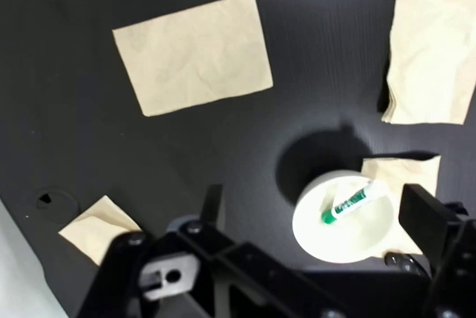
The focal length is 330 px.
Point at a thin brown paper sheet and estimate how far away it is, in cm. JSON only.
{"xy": [192, 52], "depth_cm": 37.9}
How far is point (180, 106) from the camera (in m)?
0.409
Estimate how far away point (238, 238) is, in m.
0.500
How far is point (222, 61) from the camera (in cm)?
38.3
